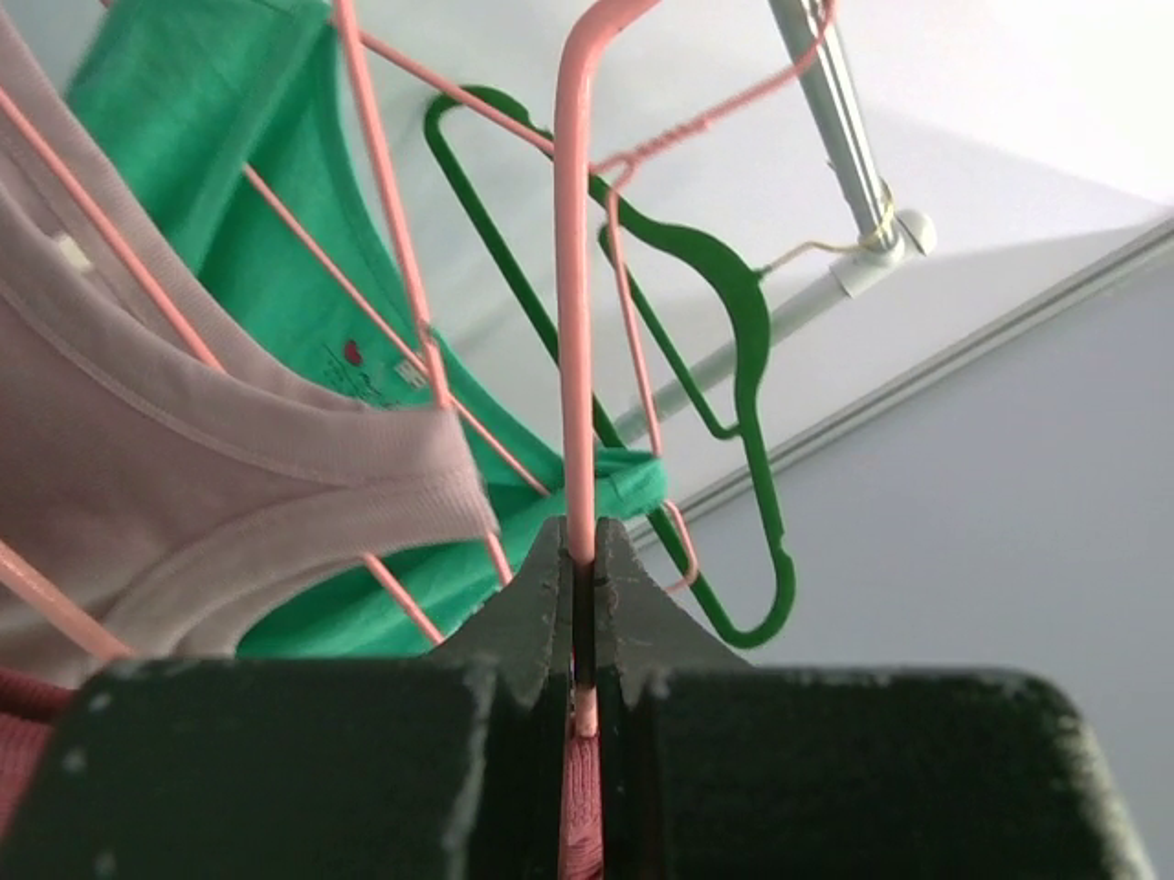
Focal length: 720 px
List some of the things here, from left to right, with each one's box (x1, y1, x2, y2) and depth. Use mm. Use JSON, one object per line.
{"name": "green tank top", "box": [66, 0, 666, 656], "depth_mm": 270}
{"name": "green plastic hanger", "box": [424, 86, 796, 649], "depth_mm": 417}
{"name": "metal clothes rod", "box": [616, 0, 934, 442], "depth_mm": 288}

